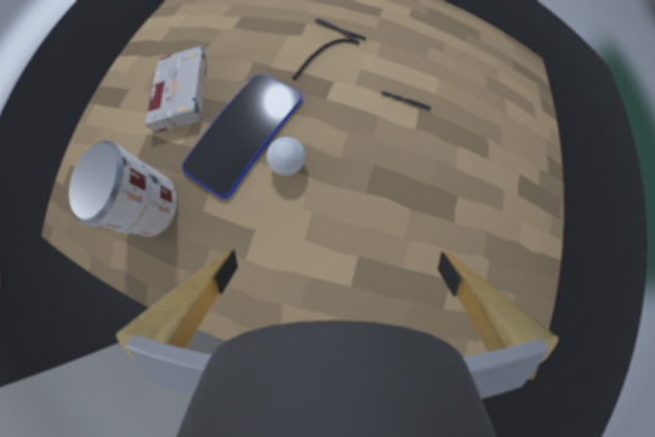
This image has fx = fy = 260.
How far should I advance the hand so its fingertips are level with the box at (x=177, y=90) (m)? Answer in a sentence.
The approach depth from the fingertips to the box is about 0.176 meters.

How far is the fingertip position from the ball (m)? Answer in a sentence.
The separation between the fingertips and the ball measures 0.145 meters.

How far is the can from the end effector fingertips (m)? Answer in a sentence.
Measured from the fingertips, the can is 0.178 meters away.

What's the planar correction from the current tool axis to the phone (m)? Answer in a sentence.
Lining up the fingers on the phone means moving them 0.111 meters to the left and 0.056 meters up.

